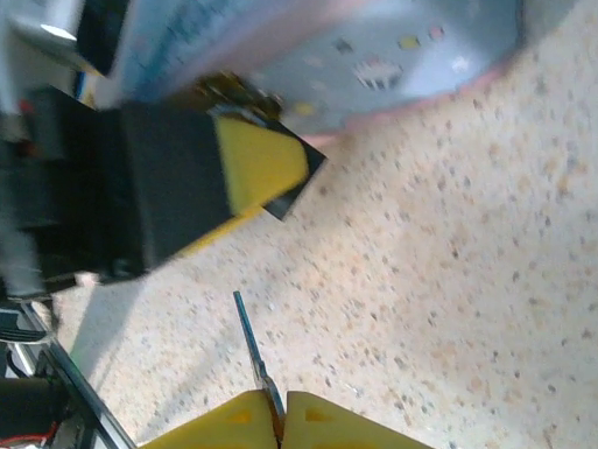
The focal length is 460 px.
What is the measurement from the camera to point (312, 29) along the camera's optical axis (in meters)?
0.138

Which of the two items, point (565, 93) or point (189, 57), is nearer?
point (565, 93)

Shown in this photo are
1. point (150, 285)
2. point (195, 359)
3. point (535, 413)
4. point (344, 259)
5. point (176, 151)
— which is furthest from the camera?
point (150, 285)

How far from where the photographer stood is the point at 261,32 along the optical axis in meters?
0.141

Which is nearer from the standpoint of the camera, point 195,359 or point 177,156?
point 177,156

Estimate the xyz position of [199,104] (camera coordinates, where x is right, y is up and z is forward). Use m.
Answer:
(-0.039, 0.047, 0.180)

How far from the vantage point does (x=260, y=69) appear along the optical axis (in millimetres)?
161

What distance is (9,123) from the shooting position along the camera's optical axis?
13.8 centimetres

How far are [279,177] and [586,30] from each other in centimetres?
10.6

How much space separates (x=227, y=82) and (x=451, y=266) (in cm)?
10.3

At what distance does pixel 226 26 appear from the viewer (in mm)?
152

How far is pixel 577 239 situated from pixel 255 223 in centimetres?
15.9

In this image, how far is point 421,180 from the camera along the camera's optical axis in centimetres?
17.9

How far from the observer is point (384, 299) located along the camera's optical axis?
178 mm

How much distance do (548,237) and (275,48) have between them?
0.102m

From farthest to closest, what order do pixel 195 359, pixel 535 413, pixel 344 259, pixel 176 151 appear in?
pixel 195 359 > pixel 344 259 > pixel 176 151 > pixel 535 413

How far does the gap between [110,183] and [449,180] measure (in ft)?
0.397

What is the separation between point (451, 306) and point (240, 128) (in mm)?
95

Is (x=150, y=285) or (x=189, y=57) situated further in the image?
(x=150, y=285)

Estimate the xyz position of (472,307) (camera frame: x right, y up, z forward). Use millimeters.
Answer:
(57, -27, 151)

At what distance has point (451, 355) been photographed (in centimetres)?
15.3

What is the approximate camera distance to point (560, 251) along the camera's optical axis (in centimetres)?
13.6

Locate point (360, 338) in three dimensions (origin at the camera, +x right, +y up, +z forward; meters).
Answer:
(0.025, -0.046, 0.183)
